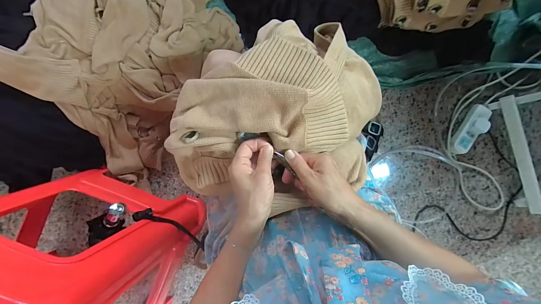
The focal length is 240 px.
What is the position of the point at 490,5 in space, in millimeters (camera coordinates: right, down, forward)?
(511, -341, 566)

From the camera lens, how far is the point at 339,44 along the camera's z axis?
0.414m

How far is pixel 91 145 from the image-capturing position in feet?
2.440

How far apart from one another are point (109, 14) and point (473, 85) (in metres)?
1.078

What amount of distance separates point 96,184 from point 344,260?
68.2cm

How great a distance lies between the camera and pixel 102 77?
66.6 cm

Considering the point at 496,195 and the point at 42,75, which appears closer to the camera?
the point at 42,75

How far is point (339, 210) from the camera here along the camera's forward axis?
12.42 inches

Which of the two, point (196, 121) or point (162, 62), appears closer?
point (196, 121)

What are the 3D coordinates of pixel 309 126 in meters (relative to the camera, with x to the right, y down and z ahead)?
(0.060, -0.039, 0.374)

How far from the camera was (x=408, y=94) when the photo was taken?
0.779 meters

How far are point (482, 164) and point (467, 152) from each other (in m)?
0.074

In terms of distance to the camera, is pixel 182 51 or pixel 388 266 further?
pixel 182 51

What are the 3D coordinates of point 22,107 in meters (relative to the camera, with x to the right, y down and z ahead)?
(-0.639, -0.114, 0.627)

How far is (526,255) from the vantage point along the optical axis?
2.594ft

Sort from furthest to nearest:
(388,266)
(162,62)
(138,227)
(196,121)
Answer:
(162,62) > (138,227) > (196,121) > (388,266)

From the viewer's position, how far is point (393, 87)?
0.761 metres

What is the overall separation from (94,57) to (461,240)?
48.04 inches

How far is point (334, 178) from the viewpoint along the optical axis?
1.078 ft

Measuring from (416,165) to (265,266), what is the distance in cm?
66.8

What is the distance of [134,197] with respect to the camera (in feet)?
2.192

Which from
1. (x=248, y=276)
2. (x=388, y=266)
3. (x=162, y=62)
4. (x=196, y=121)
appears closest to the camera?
(x=388, y=266)

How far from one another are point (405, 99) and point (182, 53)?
68.9 centimetres
